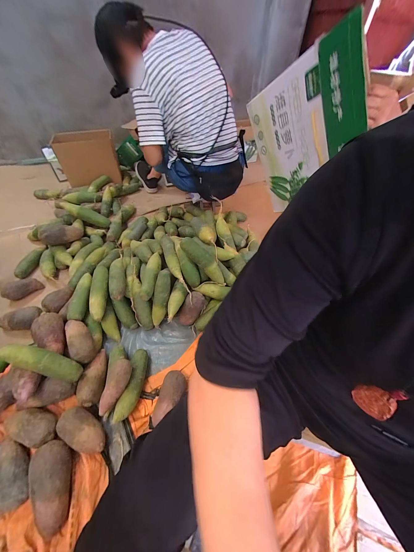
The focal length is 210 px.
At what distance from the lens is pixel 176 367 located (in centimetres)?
69.4

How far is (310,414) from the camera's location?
1.131ft

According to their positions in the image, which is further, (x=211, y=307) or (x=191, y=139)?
(x=191, y=139)

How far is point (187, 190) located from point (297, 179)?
1.936ft

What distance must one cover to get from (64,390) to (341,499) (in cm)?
75.7

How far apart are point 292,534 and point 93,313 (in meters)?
0.77

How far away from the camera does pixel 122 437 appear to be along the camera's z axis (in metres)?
0.58

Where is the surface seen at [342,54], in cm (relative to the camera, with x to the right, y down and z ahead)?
(25.7, -42.2, 40.1)

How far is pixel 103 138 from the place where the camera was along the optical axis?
1.30 m

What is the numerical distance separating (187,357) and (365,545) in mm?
573

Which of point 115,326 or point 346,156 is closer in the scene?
point 346,156

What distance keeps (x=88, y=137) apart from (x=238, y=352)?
159.0 cm

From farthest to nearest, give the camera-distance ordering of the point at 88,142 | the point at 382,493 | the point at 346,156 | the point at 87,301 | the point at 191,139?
1. the point at 88,142
2. the point at 191,139
3. the point at 87,301
4. the point at 382,493
5. the point at 346,156

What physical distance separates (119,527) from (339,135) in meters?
0.76

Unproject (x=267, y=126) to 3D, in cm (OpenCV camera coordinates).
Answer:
(20.6, -51.2, 72.3)

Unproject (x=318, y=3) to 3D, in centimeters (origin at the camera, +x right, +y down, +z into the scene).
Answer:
(90.6, -221.6, 171.6)

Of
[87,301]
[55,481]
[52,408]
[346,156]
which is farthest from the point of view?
[87,301]

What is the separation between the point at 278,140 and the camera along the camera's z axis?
0.61m

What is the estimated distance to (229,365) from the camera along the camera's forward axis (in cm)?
19.9

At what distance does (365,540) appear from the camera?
46.3cm

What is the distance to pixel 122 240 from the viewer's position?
41.80 inches

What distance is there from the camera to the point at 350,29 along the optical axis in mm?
382

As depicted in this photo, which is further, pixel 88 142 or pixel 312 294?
pixel 88 142
